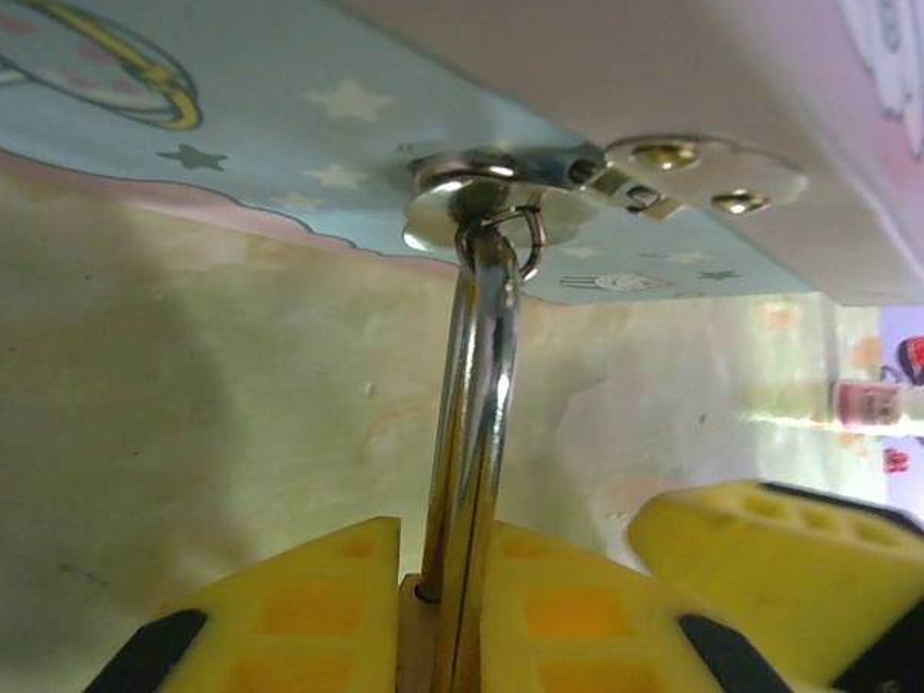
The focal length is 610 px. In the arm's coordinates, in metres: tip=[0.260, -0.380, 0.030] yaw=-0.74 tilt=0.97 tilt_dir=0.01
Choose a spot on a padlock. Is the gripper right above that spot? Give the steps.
Padlock: at (478, 400)
Spot straight below the gripper: (372, 497)
Gap right in the picture ≈ -0.023 m (measured in the arm's xy plane; from this camera angle, the point appears right of the landing spot)
Gap up in the picture ≈ 0.019 m
Picture right, in the arm's axes = (cos(yaw), sin(yaw)) = (cos(-0.74), sin(-0.74)) = (0.738, -0.674)
Picture up, in the arm's axes = (-sin(yaw), cos(yaw)) = (0.674, 0.738)
Move = gap right × picture right + gap up × picture up = -0.023 × (0.738, -0.674) + 0.019 × (0.674, 0.738) = (-0.004, 0.030) m
Goal = tip + move = (0.260, -0.380) + (-0.004, 0.030) = (0.256, -0.350) m
Distance to move = √((-0.004)² + 0.030²) = 0.030 m
Lined up (within 0.02 m)? 0.030 ≥ 0.02, so no
